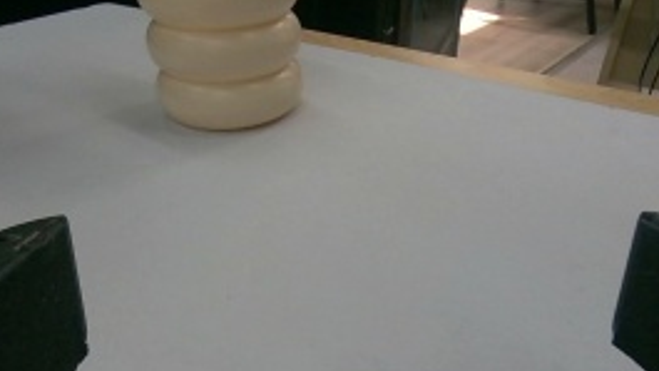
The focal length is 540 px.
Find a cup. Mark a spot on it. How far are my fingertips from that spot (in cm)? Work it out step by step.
Where the fingertips would meet: at (352, 275), depth ≈ 11.2 cm
Cup: at (225, 26), depth ≈ 31.9 cm
Forward = object depth - fingertip depth = 31.9 - 11.2 = 20.7 cm
Right of the fingertips ≈ -5.9 cm
Down from the fingertips ≈ -13.5 cm
Straight-line distance = √(forward² + right² + down²) = √(20.7² + (-5.9)² + (-13.5)²) = 25.4 cm
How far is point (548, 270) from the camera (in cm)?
23.5
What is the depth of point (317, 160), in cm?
32.3
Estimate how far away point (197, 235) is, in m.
0.26
